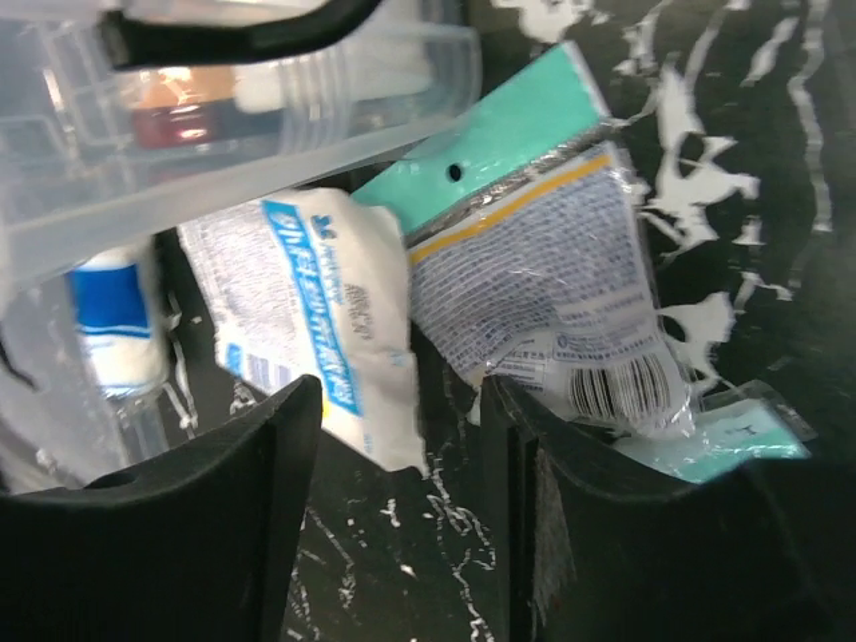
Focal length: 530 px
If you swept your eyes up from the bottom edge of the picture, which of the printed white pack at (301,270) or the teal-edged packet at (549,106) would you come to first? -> the printed white pack
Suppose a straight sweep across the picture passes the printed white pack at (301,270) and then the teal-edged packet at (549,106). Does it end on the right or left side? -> right
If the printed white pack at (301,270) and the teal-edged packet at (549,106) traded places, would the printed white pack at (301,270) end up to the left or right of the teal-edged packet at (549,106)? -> right
